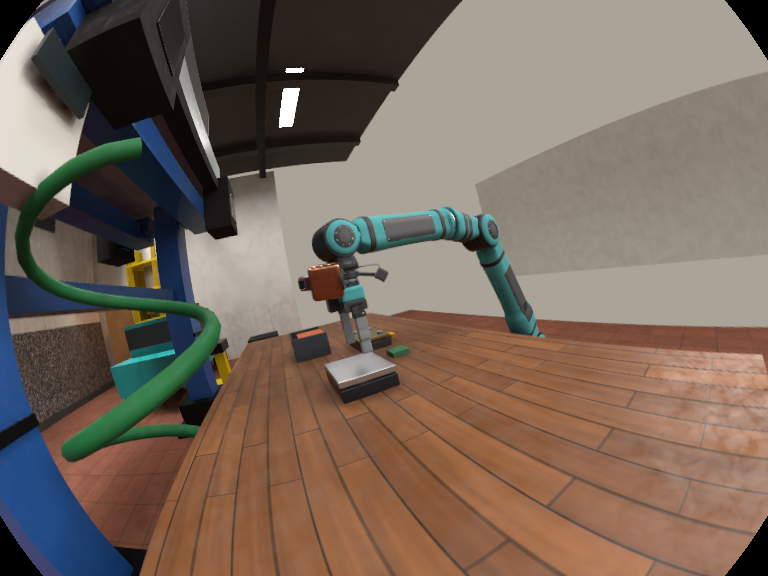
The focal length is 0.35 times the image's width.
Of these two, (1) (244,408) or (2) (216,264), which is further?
(2) (216,264)

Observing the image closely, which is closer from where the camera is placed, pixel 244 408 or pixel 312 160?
pixel 244 408

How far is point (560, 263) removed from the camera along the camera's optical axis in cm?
751.6

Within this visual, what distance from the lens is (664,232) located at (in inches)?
159.30

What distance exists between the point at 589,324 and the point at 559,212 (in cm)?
615.3

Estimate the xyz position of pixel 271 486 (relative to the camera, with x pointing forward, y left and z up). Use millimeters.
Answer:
(270, 151, -267)

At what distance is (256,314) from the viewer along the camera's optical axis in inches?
208.69

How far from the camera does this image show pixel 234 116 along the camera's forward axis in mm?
3312

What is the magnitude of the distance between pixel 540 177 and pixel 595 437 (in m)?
9.51

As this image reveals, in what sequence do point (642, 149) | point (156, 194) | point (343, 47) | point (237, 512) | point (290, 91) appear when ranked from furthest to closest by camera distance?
point (642, 149) > point (290, 91) > point (343, 47) > point (156, 194) > point (237, 512)

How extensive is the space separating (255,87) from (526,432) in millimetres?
4038

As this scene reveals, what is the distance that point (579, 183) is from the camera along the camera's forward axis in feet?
20.13

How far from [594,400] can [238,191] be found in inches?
256.31

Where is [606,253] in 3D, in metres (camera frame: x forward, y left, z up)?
(5.886, -6.448, 1.000)

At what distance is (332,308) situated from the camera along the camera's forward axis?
0.54m

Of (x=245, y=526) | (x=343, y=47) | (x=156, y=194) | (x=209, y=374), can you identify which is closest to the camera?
(x=245, y=526)

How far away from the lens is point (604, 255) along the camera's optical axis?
596.2 centimetres

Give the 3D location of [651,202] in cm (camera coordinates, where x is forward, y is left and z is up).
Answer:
(420.2, -687.9, 219.9)

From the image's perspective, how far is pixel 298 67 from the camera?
2713mm

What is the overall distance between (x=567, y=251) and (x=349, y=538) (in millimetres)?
9254

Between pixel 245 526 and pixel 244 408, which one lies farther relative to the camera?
pixel 244 408

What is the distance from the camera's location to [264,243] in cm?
542.5

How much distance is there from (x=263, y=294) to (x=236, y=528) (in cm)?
574.6
